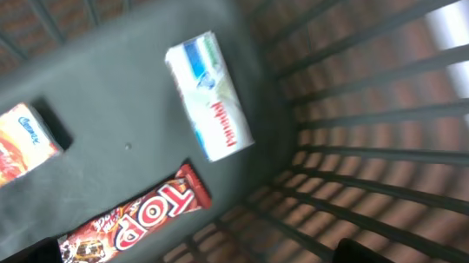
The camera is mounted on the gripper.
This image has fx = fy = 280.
How far are the pincers' tips from the red TOP bar at (134,227) (centimeters)? -> around 20.1 cm
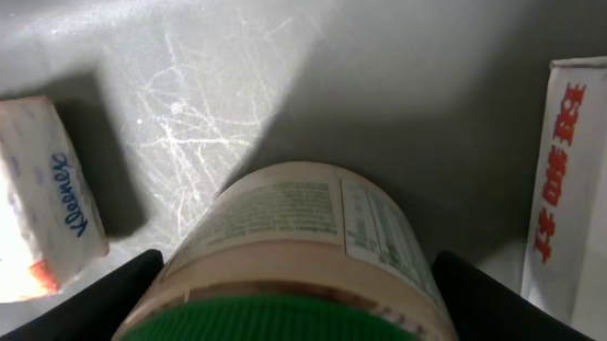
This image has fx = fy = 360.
How far are the pincers' tips from the jar (centimeters)? -> around 3.0 cm
